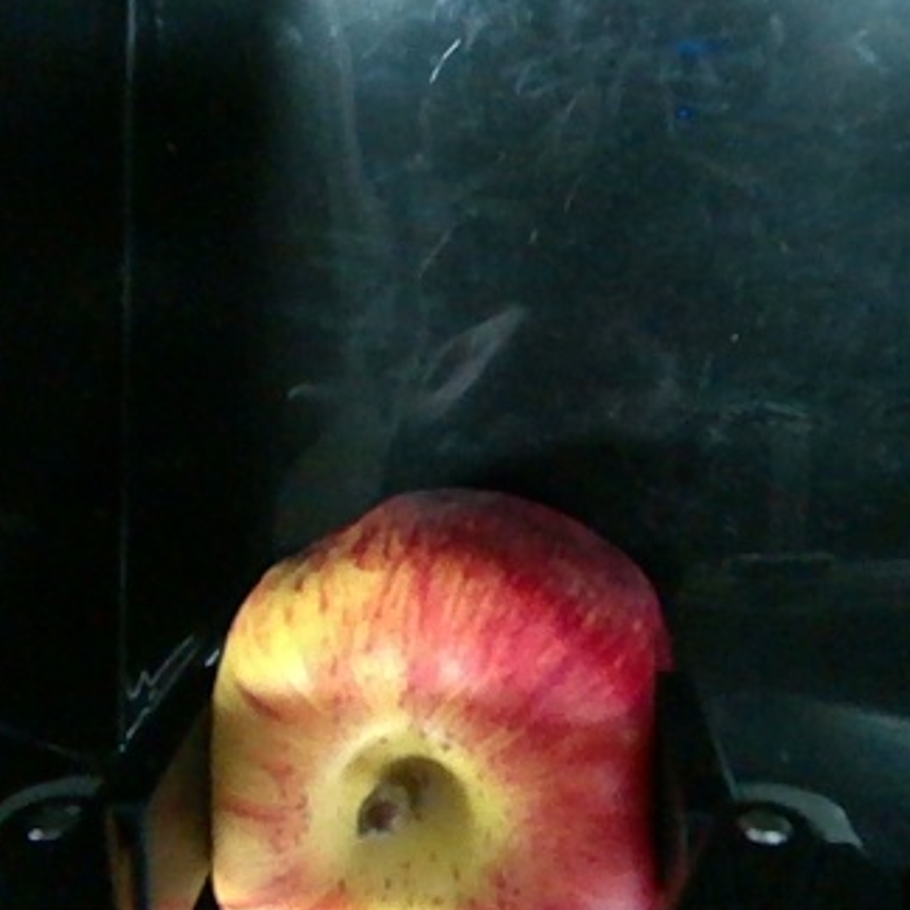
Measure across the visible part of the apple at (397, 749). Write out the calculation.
Physical size ≈ 5.6 cm
Endpoints: (212, 749), (650, 749)
Size in pixels = 650 - 212 = 438 px
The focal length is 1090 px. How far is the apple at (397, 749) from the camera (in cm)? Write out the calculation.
Depth = focal length · physical size / size in pixels = 1090 · 5.6 / 438 = 13.9 cm
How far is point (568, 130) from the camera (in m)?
0.17
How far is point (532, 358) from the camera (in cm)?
18.7
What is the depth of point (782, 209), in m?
0.17
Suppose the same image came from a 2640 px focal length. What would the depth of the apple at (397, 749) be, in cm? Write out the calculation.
Depth = focal length · physical size / size in pixels = 2640 · 5.6 / 438 = 33.8 cm
